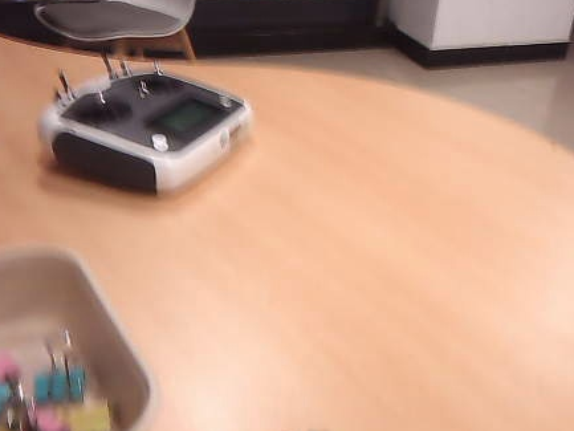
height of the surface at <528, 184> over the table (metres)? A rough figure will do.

0.00 m.

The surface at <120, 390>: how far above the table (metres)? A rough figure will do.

0.02 m.

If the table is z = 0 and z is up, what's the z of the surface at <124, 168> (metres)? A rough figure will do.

0.02 m.

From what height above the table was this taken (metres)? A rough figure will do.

0.28 m.

